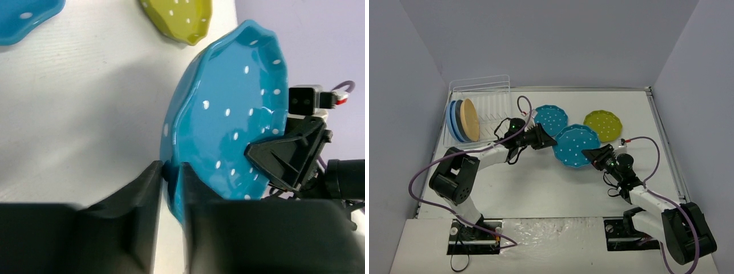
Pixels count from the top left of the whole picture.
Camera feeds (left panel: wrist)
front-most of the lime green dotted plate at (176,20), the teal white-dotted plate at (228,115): The teal white-dotted plate.
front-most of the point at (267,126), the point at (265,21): The point at (267,126).
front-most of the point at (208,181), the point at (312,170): The point at (208,181).
